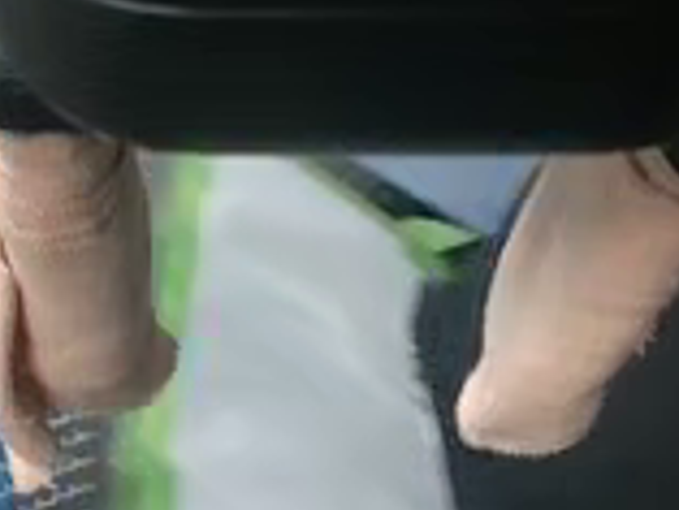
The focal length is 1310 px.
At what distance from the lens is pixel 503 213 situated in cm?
133.7

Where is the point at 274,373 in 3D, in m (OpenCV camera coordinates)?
(-0.048, 0.088, 0.962)

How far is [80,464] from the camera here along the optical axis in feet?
2.467

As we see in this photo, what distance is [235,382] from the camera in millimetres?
919

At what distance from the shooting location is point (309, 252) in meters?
1.109

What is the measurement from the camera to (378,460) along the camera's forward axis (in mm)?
994

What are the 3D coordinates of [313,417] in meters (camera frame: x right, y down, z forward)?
(-0.019, 0.120, 0.967)

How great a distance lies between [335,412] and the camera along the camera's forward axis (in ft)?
3.255

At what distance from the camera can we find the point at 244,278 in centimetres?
101.0

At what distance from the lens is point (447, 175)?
4.277 feet

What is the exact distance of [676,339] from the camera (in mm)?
1014

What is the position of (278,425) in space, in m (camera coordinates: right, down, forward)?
(-0.043, 0.121, 0.928)
